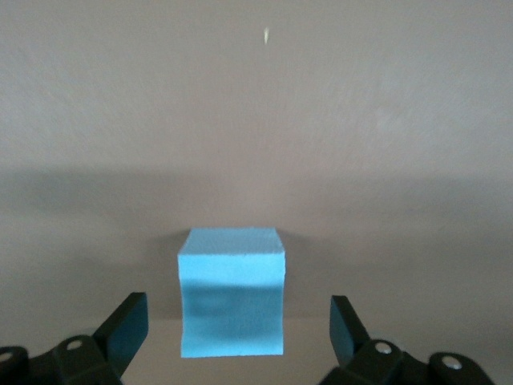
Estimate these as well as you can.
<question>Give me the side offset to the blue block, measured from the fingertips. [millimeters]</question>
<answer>Left: 4mm.</answer>
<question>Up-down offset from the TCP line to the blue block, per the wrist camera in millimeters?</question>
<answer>Up: 6mm.</answer>
